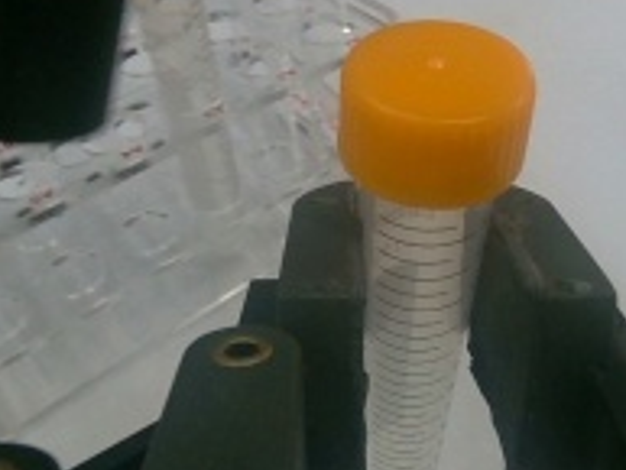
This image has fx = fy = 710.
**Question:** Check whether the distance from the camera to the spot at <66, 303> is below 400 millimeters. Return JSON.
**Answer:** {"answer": true}

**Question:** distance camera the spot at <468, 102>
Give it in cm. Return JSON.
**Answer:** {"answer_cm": 6.1}

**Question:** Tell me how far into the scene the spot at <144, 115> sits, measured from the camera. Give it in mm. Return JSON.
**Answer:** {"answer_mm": 193}

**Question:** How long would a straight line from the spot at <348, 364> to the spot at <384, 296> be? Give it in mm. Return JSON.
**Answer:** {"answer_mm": 10}

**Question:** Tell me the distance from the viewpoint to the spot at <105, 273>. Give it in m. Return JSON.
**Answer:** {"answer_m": 0.202}

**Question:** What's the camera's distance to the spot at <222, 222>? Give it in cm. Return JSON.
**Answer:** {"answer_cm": 22.1}

